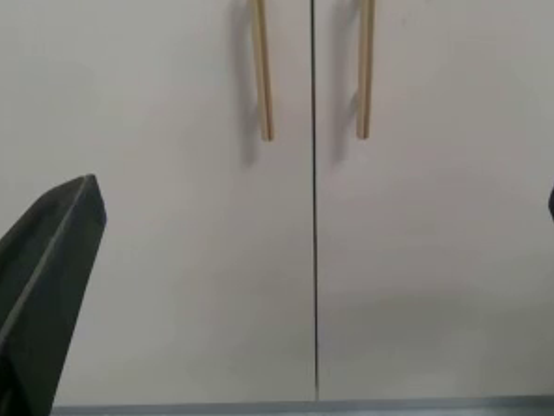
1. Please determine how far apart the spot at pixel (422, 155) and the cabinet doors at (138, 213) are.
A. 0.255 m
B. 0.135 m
A
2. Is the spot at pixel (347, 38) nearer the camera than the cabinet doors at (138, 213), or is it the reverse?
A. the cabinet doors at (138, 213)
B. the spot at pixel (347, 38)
B
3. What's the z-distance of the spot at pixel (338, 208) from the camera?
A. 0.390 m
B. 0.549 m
B
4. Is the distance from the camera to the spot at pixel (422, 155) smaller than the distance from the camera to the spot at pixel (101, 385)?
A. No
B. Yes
B
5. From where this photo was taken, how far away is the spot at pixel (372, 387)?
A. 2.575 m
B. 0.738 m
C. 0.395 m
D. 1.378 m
B
